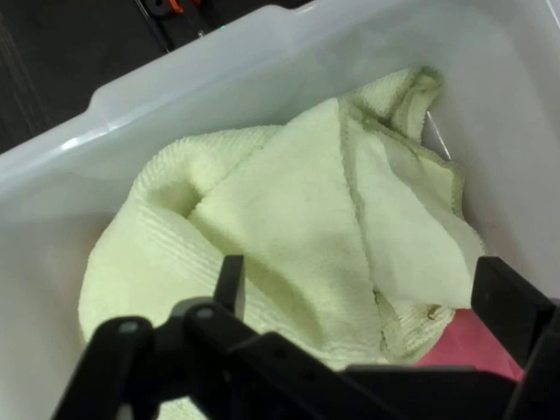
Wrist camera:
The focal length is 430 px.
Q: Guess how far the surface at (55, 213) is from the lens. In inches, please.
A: about 7.8 inches
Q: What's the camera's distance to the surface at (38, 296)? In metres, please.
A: about 0.199 metres
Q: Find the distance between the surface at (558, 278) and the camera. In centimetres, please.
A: about 20.7 centimetres
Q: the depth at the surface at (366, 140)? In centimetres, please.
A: about 20.8 centimetres
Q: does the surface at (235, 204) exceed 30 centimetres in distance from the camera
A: nope
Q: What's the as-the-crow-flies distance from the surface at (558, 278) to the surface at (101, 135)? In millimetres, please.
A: about 216 millimetres
